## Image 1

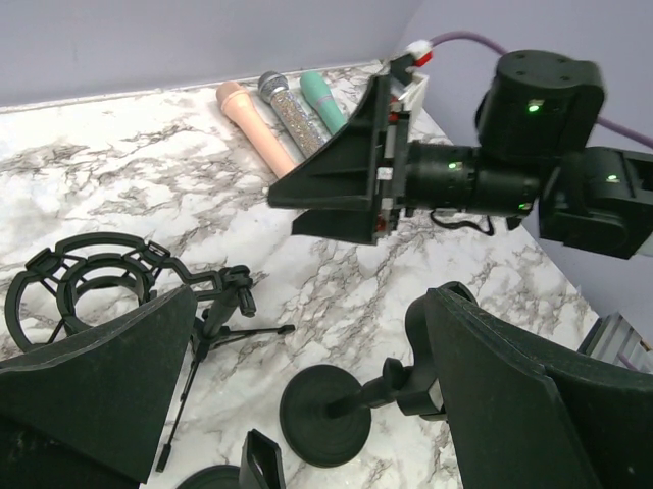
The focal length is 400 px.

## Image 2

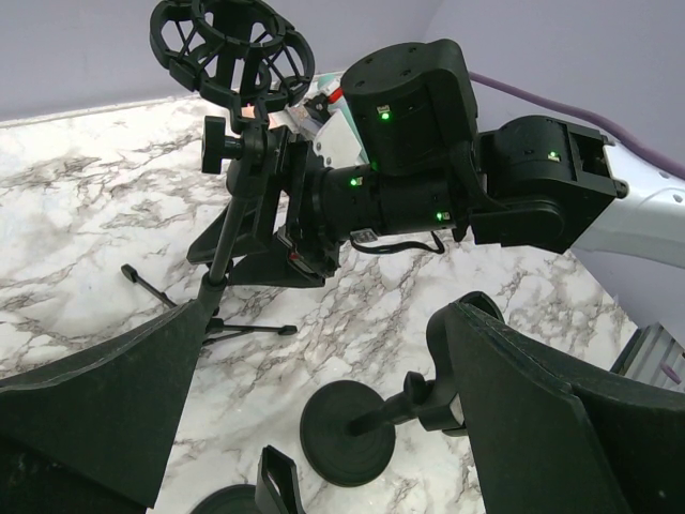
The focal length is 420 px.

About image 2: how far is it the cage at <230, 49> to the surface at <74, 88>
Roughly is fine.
I get 0.41 m.

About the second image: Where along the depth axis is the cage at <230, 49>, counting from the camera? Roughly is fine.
That's 0.23 m.

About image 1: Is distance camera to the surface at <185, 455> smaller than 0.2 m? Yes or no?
no

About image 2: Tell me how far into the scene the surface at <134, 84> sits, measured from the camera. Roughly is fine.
About 0.56 m.

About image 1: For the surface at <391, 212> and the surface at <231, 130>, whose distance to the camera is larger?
The more distant is the surface at <231, 130>.

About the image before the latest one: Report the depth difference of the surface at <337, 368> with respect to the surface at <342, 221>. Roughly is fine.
Close to 0.10 m.

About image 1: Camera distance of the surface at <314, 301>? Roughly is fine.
Roughly 0.53 m from the viewpoint.

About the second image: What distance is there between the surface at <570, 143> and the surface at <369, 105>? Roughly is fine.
Straight line: 0.13 m.

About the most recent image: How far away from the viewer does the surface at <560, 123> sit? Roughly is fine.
Somewhere near 0.27 m.

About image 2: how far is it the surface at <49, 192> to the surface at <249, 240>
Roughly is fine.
It comes to 0.32 m.

